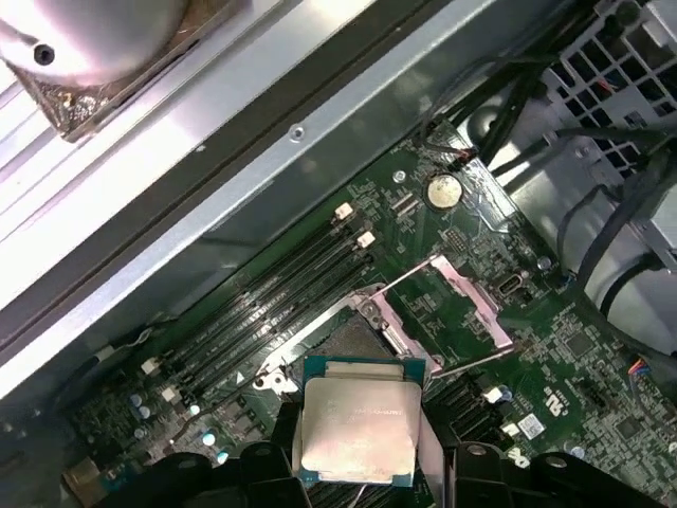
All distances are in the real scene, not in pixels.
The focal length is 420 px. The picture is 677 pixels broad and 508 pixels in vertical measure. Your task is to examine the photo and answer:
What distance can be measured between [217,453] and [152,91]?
0.246m

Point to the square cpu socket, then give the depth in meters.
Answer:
[342, 345], 0.256 meters

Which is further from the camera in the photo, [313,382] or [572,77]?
[572,77]

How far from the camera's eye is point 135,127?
0.291 m

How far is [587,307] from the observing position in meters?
0.240

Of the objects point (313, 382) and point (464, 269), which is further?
point (464, 269)

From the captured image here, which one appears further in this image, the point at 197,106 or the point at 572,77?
the point at 197,106

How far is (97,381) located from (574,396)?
0.966 ft

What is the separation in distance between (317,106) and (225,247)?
0.102 meters

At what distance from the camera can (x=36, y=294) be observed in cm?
11.3

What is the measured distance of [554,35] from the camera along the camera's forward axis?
24.5cm

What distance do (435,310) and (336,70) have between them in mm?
180

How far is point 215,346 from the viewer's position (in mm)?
263

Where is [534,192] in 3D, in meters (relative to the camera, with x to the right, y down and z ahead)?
(0.126, -0.043, 0.266)

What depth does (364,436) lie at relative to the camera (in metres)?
0.153

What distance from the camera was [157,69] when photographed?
0.932 ft

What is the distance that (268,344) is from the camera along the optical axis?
262mm

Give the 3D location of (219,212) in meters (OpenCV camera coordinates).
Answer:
(-0.031, -0.013, 0.110)
